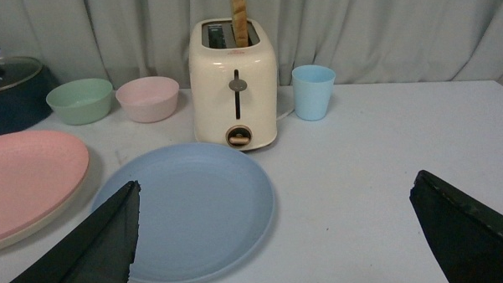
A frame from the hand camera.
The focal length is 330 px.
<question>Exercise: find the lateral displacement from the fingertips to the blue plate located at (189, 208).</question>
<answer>Should be 2.7in to the left.</answer>
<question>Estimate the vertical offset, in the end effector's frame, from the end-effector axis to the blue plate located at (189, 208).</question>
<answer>Go 10.2in down.</answer>
